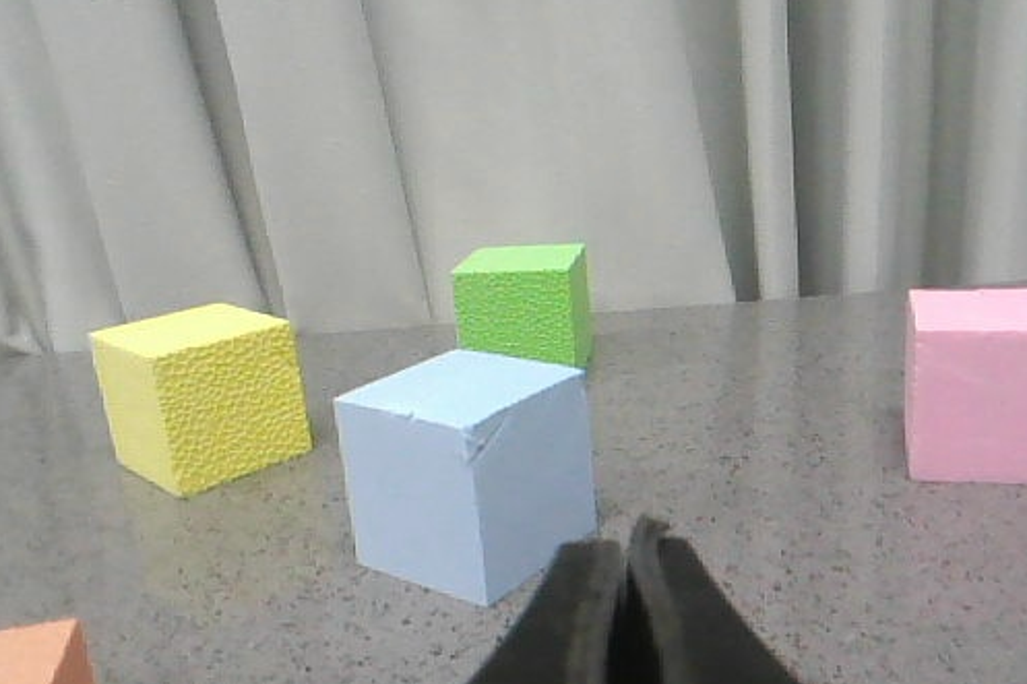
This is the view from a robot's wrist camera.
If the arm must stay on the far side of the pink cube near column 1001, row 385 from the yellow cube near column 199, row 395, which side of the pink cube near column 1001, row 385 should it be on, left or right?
right
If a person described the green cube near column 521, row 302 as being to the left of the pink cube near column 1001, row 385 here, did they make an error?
no
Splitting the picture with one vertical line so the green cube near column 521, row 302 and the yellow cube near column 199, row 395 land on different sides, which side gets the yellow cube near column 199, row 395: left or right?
left
